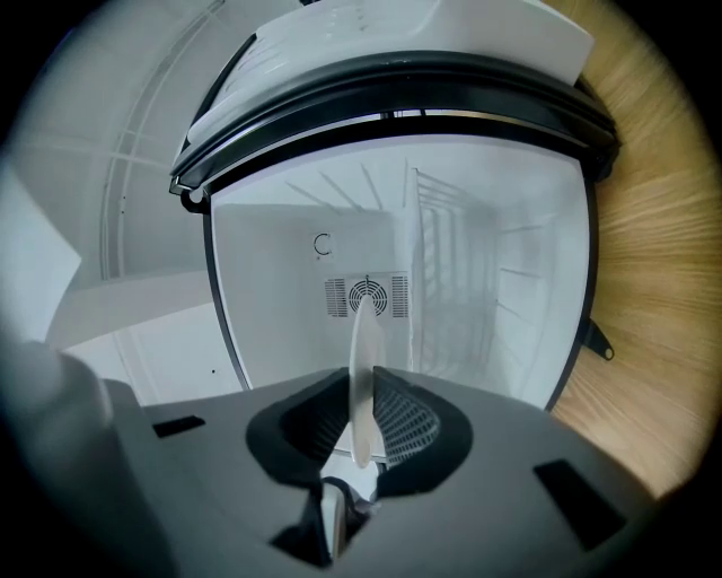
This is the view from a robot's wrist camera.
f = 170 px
[request] What distance is the spot at pixel 434,290 from the camera at in millimetres?
[reply] about 320 mm
[request] Work out how far the spot at pixel 247,174 is from the camera's viewpoint. Report lengths in millimetres.
[reply] about 137 mm
[request] Would you say the spot at pixel 244,192 or the spot at pixel 307,246 is farther from the camera?
[reply] the spot at pixel 307,246
[request] Find the depth of the spot at pixel 470,368. Report lengths in millimetres.
[reply] about 328 mm
